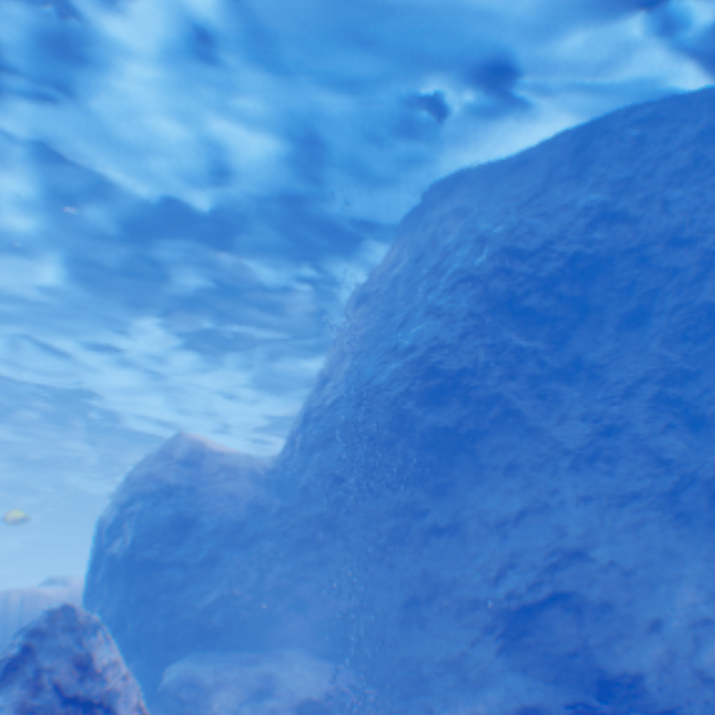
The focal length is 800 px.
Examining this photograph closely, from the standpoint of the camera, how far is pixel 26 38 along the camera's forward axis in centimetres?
1138

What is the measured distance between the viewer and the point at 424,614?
11789 mm

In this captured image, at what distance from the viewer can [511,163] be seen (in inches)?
534

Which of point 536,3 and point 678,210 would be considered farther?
point 678,210

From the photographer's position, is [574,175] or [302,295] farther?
[302,295]

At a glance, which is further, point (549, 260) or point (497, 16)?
point (549, 260)

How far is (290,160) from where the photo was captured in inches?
549

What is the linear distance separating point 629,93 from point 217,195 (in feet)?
24.0

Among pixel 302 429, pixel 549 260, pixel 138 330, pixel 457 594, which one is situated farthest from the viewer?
pixel 138 330

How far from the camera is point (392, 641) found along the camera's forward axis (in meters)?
11.9

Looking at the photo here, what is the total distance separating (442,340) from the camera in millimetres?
12341

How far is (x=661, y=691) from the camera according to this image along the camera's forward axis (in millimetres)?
9768

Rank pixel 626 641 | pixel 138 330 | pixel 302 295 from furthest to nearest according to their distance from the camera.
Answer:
pixel 138 330 > pixel 302 295 > pixel 626 641

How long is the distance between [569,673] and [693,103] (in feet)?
29.1

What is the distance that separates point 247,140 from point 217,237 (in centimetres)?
318

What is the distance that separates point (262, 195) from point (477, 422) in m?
5.94

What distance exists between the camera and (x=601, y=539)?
1127cm

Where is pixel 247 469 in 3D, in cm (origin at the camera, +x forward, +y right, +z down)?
(1358, -181, 193)

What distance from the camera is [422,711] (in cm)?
1083

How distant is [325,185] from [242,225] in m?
2.09

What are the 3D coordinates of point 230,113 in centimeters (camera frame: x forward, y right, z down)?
(1283, -195, -381)

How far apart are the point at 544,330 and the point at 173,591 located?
23.7ft

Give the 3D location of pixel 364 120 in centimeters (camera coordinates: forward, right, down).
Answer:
(1303, 17, -379)
